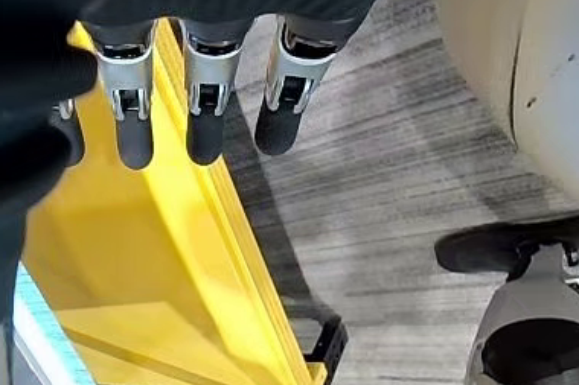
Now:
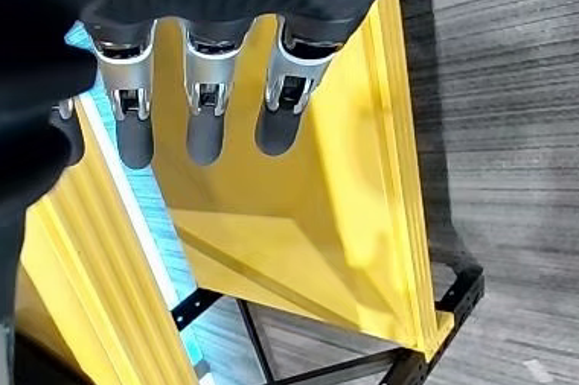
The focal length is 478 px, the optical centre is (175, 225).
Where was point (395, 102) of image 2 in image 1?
[222, 196]
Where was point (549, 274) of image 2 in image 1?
[390, 312]
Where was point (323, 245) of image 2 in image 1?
[197, 321]
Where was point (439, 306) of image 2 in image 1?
[310, 358]
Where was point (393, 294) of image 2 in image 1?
[265, 355]
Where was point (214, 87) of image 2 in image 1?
on the gripper
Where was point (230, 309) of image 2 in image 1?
out of view
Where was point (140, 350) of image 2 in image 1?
out of view
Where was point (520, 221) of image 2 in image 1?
[356, 271]
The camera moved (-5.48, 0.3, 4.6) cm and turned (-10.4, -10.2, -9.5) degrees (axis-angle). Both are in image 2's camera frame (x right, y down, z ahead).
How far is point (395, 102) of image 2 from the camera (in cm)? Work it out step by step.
Match in image 1: (222, 196)
Lens distortion: small
Corrected for the turn = (222, 196) rotated by (10.4, 10.2, 9.5) degrees = (325, 121)
Disparity in x = 325 - 395 = -70 px
Pixels from centre = 325 - 175 = 150 px
Depth = (focal length * move right - pixels from centre * move ahead) / disparity = (478 * (-5.48) - 150 * 4.6) / (-70) = (-2619.44 - 690) / (-70) = -3309.44 / (-70) = 47.3 cm
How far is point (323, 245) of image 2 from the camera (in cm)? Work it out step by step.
Match in image 1: (197, 321)
Lens distortion: small
Corrected for the turn = (197, 321) rotated by (10.4, 10.2, 9.5) degrees = (273, 244)
Disparity in x = 273 - 323 = -50 px
Pixels from centre = 273 - 175 = 98 px
Depth = (focal length * move right - pixels from centre * move ahead) / disparity = (478 * (-5.48) - 98 * 4.6) / (-50) = (-2619.44 - 450.8) / (-50) = -3070.24 / (-50) = 61.4 cm
